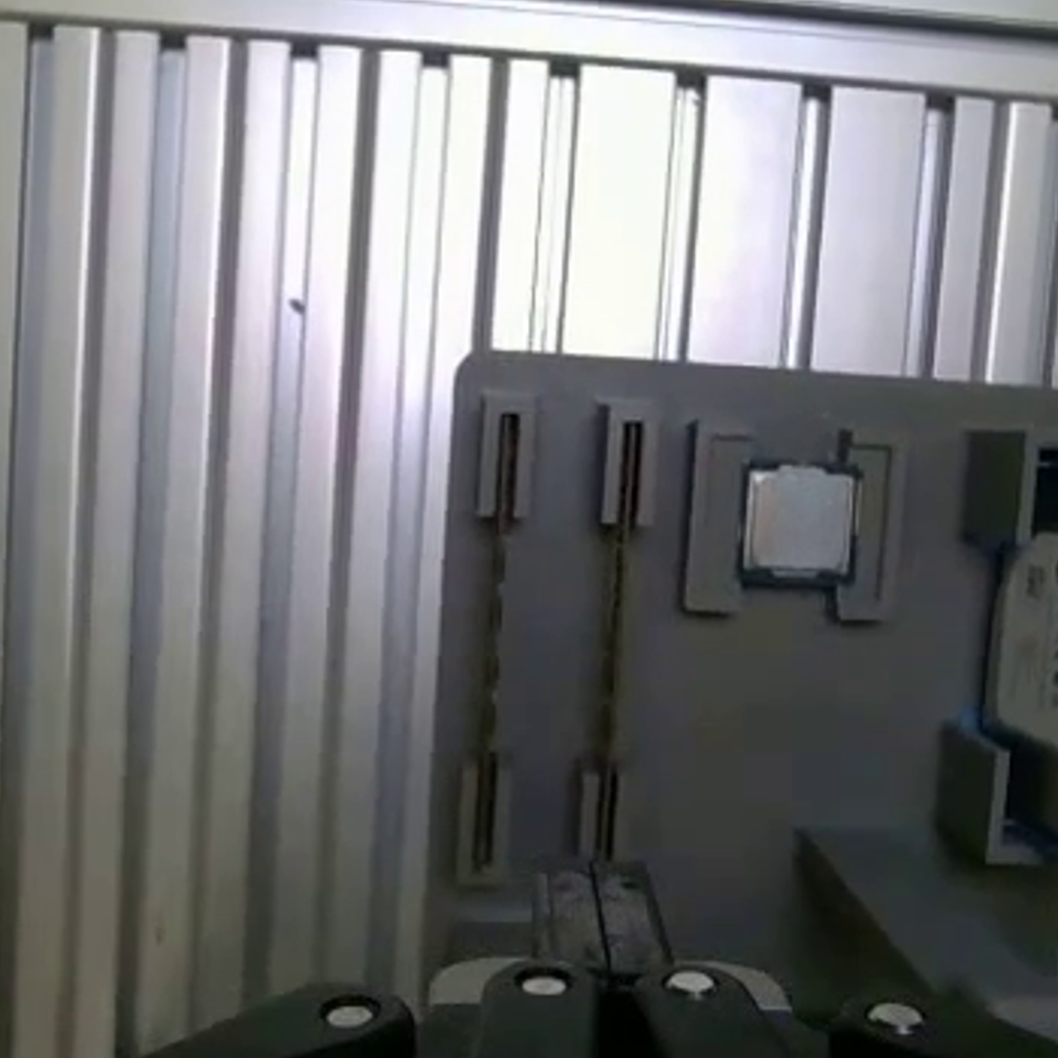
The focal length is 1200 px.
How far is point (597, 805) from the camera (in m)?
0.359
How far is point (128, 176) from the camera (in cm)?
36.2
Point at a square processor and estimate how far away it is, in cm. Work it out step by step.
Location: (799, 524)
Endpoints: (796, 583), (804, 462)
Size in the image = sqrt((804 - 796)**2 + (583 - 462)**2) = 121 px
Real size ~ 3.7 cm
Depth = focal length * real size / size in the image = 1200 * 3.7 / 121 = 36.7 cm
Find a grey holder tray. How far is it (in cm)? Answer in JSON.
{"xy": [745, 754], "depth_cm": 37.4}
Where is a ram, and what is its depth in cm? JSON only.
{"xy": [615, 648], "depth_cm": 36.6}
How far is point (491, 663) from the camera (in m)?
0.367
